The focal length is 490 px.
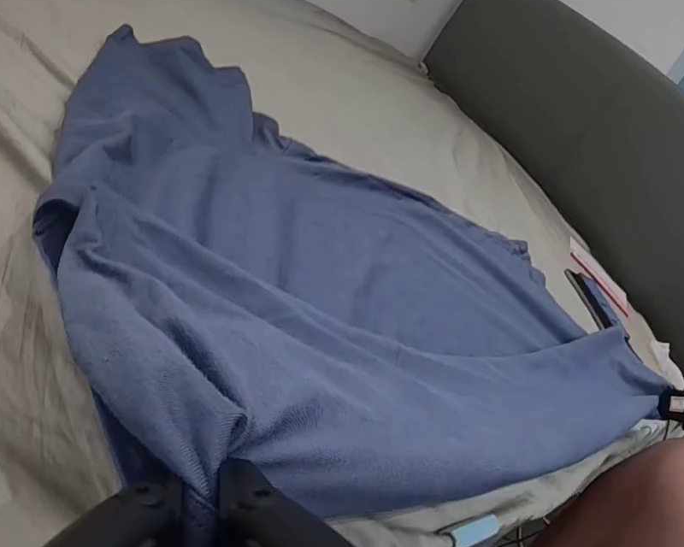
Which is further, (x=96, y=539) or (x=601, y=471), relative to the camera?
(x=601, y=471)

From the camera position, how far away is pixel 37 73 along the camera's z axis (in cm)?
31.2

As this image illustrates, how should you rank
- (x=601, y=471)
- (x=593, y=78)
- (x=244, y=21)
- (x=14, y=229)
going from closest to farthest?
(x=14, y=229)
(x=601, y=471)
(x=244, y=21)
(x=593, y=78)

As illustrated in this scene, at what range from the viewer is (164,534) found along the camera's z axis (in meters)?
0.077

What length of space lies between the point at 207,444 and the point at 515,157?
147.8 cm

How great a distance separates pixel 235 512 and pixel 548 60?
1586 mm

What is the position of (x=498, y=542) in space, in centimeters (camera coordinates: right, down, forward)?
(12.9, 19.7, 32.7)

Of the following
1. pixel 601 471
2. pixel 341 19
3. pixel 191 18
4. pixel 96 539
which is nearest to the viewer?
pixel 96 539

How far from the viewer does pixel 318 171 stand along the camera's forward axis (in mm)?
445

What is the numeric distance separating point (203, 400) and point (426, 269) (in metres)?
0.323

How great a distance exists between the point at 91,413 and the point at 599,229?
4.288 feet

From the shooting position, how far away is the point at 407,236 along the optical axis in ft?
1.479

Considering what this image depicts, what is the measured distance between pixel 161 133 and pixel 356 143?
1.097 feet

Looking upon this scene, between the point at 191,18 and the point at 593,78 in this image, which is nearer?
the point at 191,18

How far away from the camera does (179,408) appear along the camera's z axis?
0.388ft

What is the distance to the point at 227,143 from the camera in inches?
15.47

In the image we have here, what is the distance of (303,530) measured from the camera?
81mm

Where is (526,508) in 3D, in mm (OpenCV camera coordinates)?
(143, 166, 320)

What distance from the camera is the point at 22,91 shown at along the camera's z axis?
0.287 meters

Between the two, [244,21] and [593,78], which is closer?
[244,21]

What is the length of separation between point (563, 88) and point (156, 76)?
4.232ft

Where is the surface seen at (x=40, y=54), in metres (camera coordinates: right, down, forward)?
(-0.250, -0.194, 0.333)

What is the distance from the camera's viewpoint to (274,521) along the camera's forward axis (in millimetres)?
82
